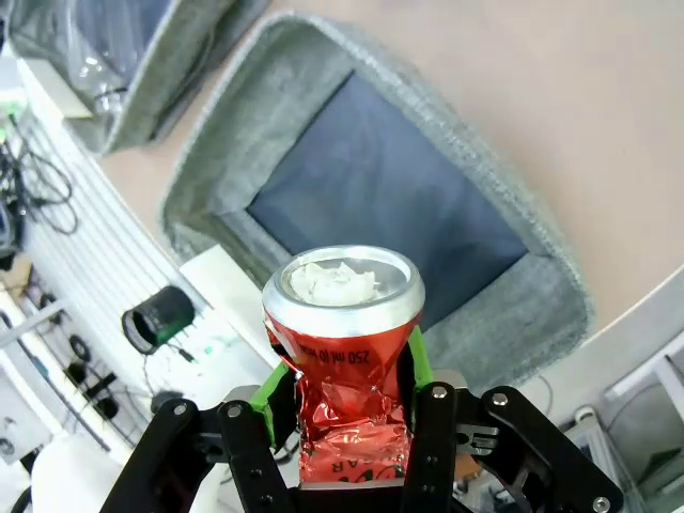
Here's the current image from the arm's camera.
I'd like the distance from the camera to the spot at (607,214). A rough figure will do.
approx. 27 centimeters
What's the depth of the spot at (100,436) in this frame? A rough figure will do.
approx. 65 centimeters
Please give distance of the spot at (502,33) from the spot at (100,436). A rough figure will do.
approx. 93 centimeters
The red can seen at (343,321) is how far from the camera? A rough figure will do.
approx. 10 centimeters
From this vantage point, how far off is the spot at (26,129)? A rough figure will do.
approx. 52 centimeters
Judging from the image, how far is the red can seen at (343,321) from the spot at (347,84)? A rough figure will do.
approx. 24 centimeters
how far between the spot at (607,214) and the spot at (26,129)
A rough figure will do.
approx. 89 centimeters
Find out if the spot at (397,404) is farther than 5 centimeters from the camera
(Y/N)
Y
